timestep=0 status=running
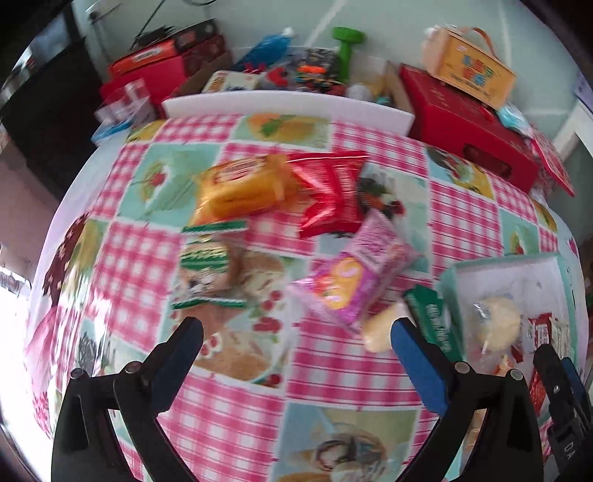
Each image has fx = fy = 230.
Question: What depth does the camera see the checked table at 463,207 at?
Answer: 224mm

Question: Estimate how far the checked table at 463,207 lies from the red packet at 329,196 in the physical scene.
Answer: 188mm

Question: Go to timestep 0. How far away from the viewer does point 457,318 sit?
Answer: 159mm

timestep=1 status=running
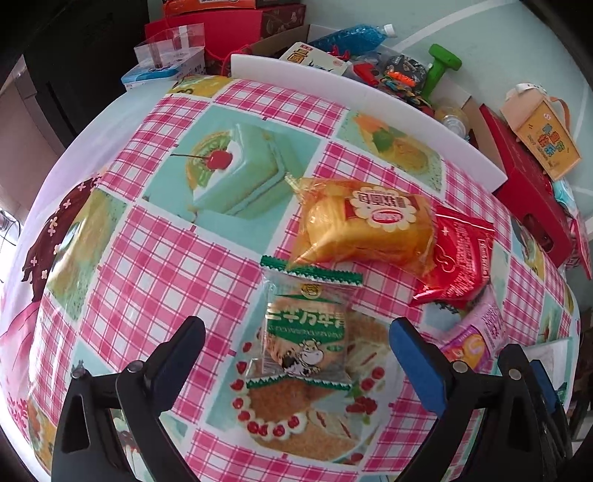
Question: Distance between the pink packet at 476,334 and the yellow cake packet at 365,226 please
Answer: 124mm

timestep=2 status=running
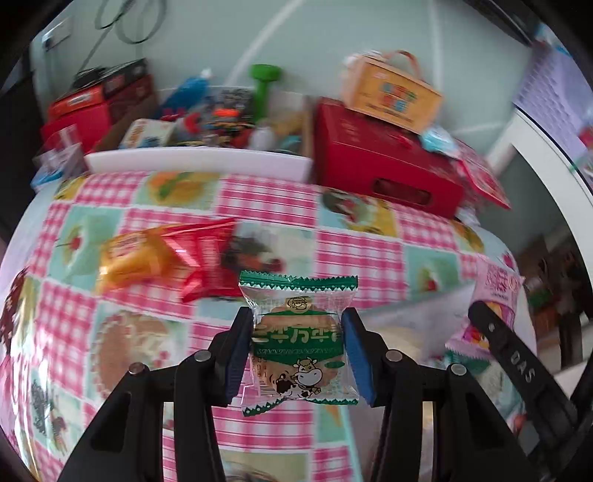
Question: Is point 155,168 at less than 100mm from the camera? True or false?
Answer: False

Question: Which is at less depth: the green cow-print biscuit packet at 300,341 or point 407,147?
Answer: The green cow-print biscuit packet at 300,341

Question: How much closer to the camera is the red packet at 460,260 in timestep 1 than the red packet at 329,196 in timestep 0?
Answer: 51mm

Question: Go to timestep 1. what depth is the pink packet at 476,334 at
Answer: 124mm

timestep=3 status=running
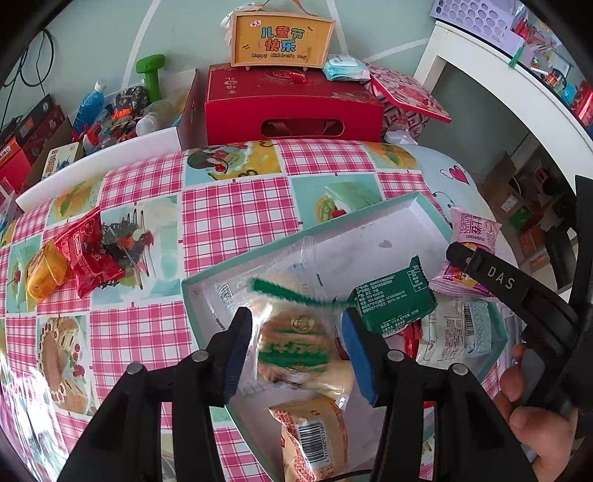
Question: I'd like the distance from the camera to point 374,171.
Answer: 288mm

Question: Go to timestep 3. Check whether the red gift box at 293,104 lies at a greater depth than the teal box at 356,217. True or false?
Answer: True

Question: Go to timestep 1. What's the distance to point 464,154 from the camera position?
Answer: 208mm

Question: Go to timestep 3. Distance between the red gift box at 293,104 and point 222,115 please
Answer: 119mm

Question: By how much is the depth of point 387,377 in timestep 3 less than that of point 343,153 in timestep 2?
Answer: 288mm

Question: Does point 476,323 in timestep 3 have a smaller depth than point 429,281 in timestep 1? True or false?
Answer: False

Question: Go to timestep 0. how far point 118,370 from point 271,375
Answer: 163mm

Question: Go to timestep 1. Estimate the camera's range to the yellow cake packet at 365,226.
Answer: 120mm

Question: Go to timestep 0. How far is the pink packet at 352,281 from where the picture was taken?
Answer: 161mm

